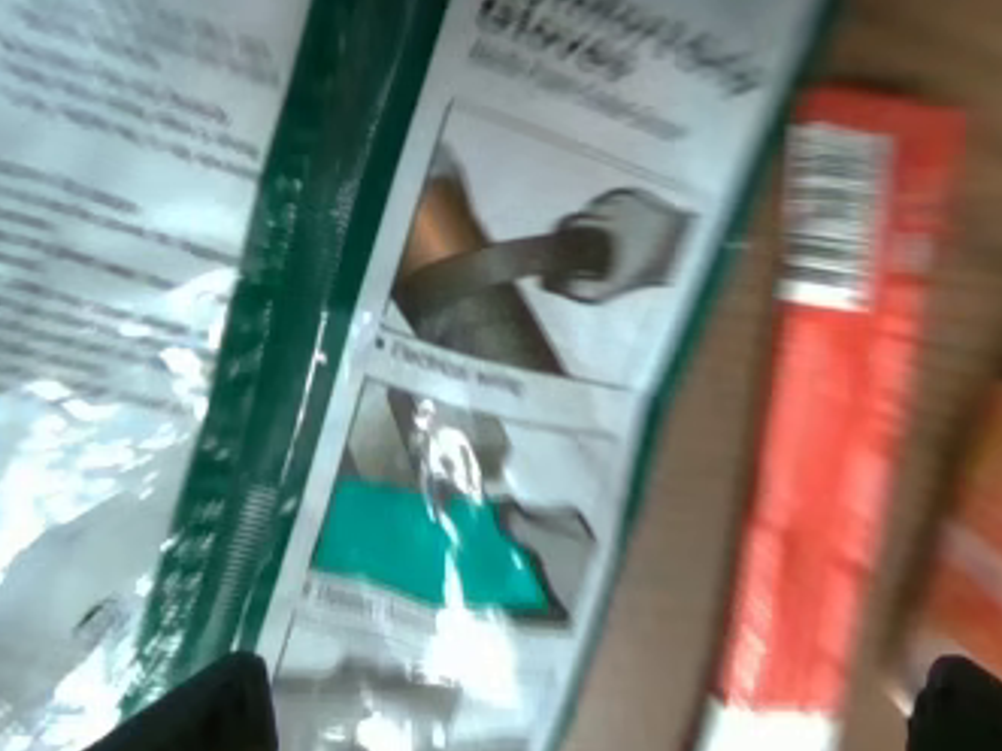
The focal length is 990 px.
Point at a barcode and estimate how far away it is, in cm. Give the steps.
Position in the image: (837, 158)
Edges: (816, 305), (842, 128)
Apparent span = sqrt((842 - 816)**2 + (305 - 128)**2) = 179 px
Actual span ~ 3.3 cm
Depth = focal length * actual span / apparent span = 990 * 3.3 / 179 = 18.3 cm
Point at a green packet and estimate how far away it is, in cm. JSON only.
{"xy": [373, 62], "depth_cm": 15.5}
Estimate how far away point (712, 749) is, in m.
0.202
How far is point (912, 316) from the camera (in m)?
0.193
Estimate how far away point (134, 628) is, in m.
0.173
